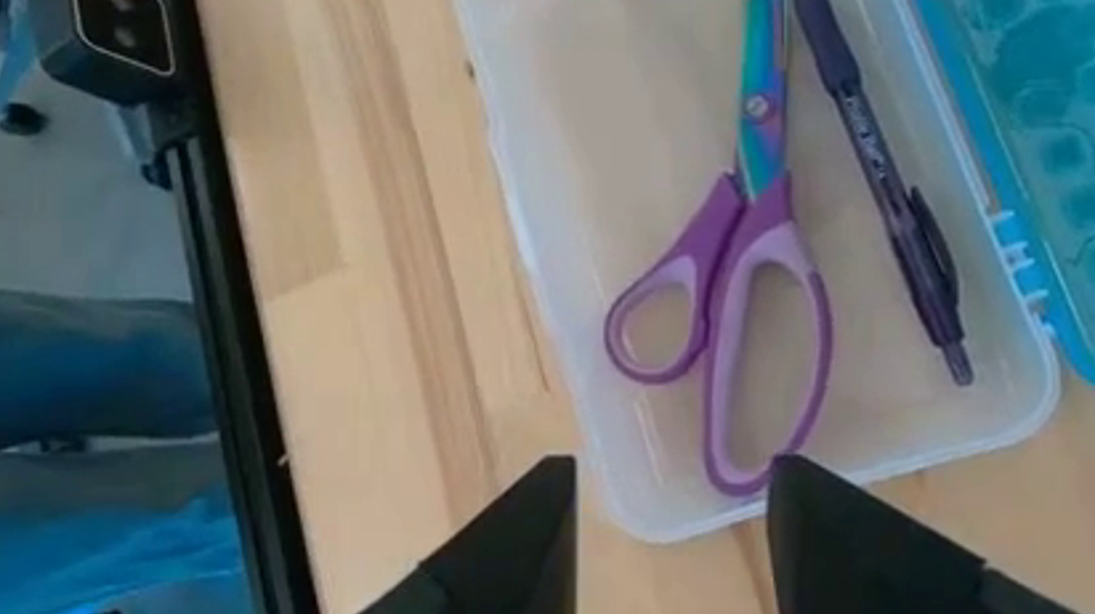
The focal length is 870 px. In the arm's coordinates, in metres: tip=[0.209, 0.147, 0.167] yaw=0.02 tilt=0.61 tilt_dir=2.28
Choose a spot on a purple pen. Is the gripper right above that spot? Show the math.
Purple pen: pixel (883, 171)
Where the gripper would land: (856, 467)
Offset right in the image ~ 0.012 m
Offset up in the image ~ 0.090 m
Image right, in the arm's axes = (cos(yaw), sin(yaw)) = (cos(0.02), sin(0.02)) = (1.000, 0.020)
Image up, in the arm's axes = (-sin(yaw), cos(yaw)) = (-0.020, 1.000)
Move = offset right * image right + offset up * image up = 0.012 * (1.000, 0.020) + 0.090 * (-0.020, 1.000) = (0.010, 0.090) m
Target = tip + move = (0.209, 0.147) + (0.010, 0.090) = (0.219, 0.237) m
Length of the move = sqrt(0.010**2 + 0.090**2) = 0.091 m
Lined up (within 0.02 m)? 0.091 >= 0.02, so no
